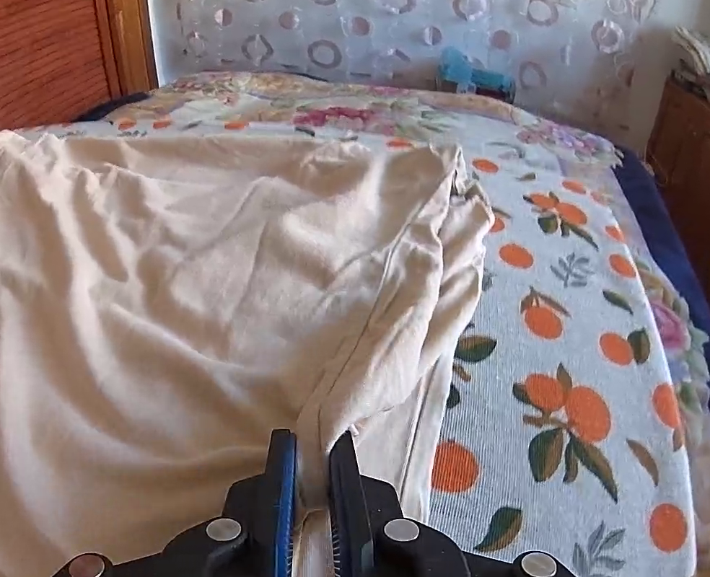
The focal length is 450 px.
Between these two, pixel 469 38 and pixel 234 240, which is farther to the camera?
pixel 469 38

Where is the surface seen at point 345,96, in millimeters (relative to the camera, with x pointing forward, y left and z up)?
(1225, 16, 564)

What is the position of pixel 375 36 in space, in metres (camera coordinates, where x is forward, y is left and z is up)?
(1.777, -0.116, 1.132)

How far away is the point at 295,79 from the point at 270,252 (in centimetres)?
129.1

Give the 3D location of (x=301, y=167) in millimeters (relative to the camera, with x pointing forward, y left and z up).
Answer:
(291, 34, 81)

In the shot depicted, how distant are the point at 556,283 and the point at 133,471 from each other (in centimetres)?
23.9

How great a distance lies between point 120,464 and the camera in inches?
5.31

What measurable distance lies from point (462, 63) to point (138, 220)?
6.053 ft

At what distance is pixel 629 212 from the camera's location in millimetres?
888

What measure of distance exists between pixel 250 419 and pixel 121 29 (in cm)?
142.7

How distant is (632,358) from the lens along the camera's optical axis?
210 mm

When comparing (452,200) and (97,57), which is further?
(97,57)

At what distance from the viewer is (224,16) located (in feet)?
5.928

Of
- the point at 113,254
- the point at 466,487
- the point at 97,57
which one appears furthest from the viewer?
the point at 97,57

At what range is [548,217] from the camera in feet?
0.990

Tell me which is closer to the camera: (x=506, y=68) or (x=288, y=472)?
(x=288, y=472)

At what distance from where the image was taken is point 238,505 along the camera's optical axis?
0.270ft

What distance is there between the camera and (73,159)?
316 millimetres

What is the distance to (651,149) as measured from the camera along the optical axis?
5.412 feet

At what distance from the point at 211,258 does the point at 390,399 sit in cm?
11.7

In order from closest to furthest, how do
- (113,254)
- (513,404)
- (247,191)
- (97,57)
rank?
(513,404), (113,254), (247,191), (97,57)

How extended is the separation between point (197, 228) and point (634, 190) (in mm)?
1108

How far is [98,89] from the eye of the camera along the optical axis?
42.19 inches
